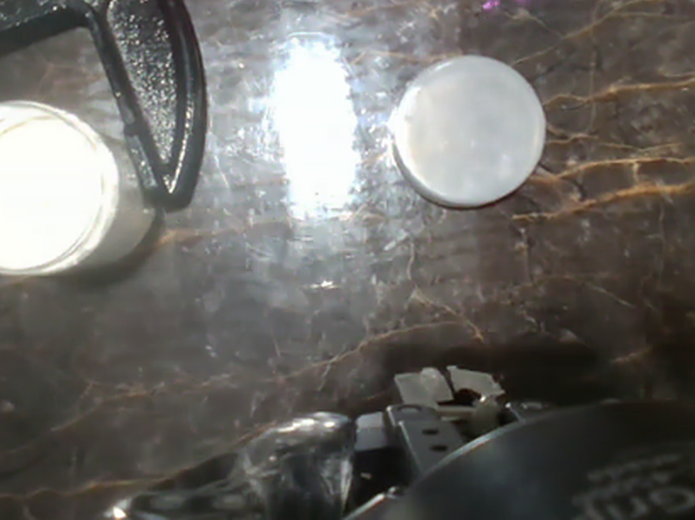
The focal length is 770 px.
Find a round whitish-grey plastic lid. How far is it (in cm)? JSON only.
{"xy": [467, 121], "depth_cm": 32.4}
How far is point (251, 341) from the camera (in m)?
0.34
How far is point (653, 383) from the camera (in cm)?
33.4
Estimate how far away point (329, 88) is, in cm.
34.1
